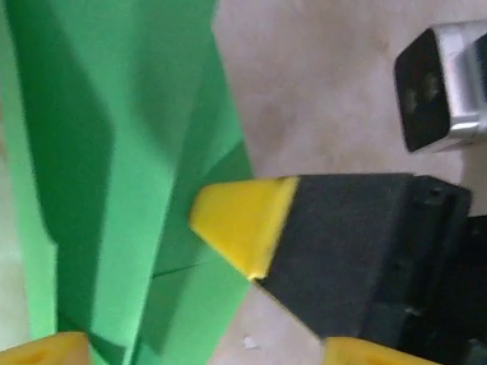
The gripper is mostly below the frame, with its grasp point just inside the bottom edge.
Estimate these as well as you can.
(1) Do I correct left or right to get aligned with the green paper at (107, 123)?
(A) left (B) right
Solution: A
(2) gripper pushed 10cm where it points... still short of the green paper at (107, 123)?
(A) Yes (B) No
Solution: B
